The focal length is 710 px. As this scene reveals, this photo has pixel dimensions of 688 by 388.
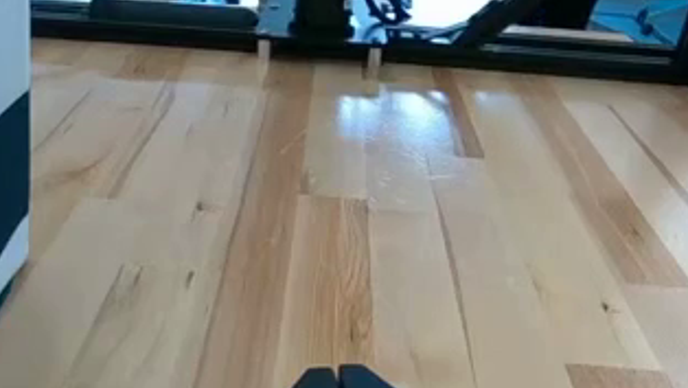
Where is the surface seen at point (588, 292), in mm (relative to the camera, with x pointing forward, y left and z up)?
(395, -132, -55)

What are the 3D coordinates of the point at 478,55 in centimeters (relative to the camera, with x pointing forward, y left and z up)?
(74.7, -13.3, 13.6)

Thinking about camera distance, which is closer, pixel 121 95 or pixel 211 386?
pixel 211 386

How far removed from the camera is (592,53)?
0.768 metres

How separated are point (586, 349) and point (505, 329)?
0.039 m

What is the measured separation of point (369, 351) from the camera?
33.1cm

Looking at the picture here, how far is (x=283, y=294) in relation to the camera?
365 mm

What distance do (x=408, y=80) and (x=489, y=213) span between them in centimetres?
25.9

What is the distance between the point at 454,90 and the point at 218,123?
0.776ft

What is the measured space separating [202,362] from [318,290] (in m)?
0.081

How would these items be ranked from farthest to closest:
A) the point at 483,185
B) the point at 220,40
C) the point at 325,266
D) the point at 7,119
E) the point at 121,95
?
the point at 220,40, the point at 121,95, the point at 483,185, the point at 325,266, the point at 7,119

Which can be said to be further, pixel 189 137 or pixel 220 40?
pixel 220 40

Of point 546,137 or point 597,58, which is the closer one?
point 546,137

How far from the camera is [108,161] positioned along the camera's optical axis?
18.90 inches

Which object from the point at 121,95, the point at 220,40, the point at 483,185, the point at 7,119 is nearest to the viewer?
the point at 7,119

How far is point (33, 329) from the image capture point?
32.0 cm

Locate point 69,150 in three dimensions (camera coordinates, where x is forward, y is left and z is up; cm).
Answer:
(48.8, 19.3, 3.1)

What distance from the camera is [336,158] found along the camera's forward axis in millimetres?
519

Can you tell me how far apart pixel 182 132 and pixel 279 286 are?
20.8cm

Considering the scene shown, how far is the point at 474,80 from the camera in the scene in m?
0.711

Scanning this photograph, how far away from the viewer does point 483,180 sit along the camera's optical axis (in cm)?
50.9

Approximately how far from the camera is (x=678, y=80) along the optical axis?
2.474 feet

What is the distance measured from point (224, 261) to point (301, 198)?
0.295 ft
